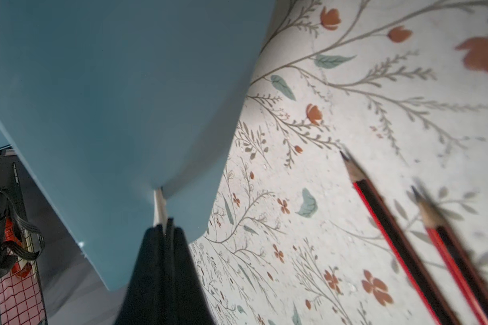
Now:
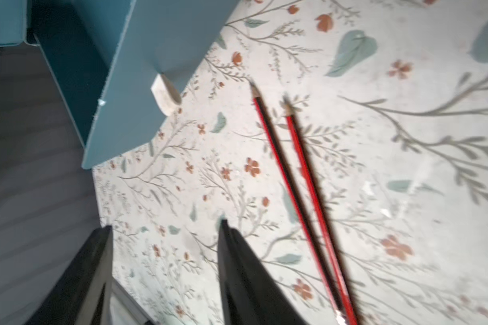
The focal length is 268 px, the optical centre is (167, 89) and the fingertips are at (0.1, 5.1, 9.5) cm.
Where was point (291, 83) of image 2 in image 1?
[426, 164]
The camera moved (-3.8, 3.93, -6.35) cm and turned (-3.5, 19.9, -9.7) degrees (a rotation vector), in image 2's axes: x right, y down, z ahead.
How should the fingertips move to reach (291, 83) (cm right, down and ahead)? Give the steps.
In image 1: (426, 164)
Lens distortion: small
With the camera's turn undone = (426, 164) rotated by (3.5, -19.9, 9.7) degrees = (274, 159)
Disparity in y = 159 - 83 = 76 px
Pixels from centre = 159 - 89 = 70 px
Depth = (focal length × move down - pixels from centre × move ahead) / disparity = (268 × 3.93 - 70 × (-6.35)) / 76 = (1053.24 - (-444.5)) / 76 = 1497.74 / 76 = 19.7 cm
Right of the camera = (x - centre x) × depth / focal length = (291 - 167) × 19.7 / 268 = 9.1 cm
Down from the camera = (y - centre y) × depth / focal length = (83 - 89) × 19.7 / 268 = -0.4 cm
Offset = (right, down, depth) - fingertips = (9.1, -0.4, 19.7) - (0.1, 5.1, 9.5) = (9.0, -5.5, 10.2) cm
Between the fingers? no
